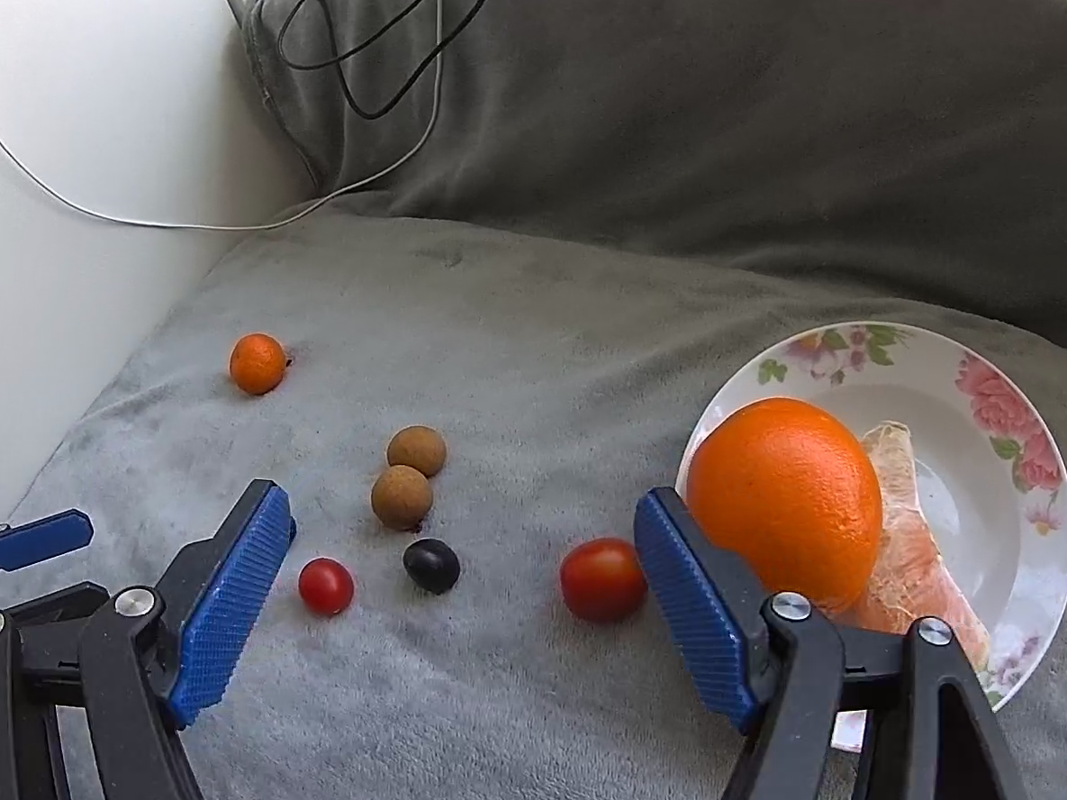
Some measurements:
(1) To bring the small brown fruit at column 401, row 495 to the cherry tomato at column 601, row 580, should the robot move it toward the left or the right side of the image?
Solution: right
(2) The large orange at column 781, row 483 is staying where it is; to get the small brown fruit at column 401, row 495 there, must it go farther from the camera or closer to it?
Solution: closer
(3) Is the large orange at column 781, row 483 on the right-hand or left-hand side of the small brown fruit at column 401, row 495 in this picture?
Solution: right
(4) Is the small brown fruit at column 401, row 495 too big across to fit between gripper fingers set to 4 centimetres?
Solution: No.
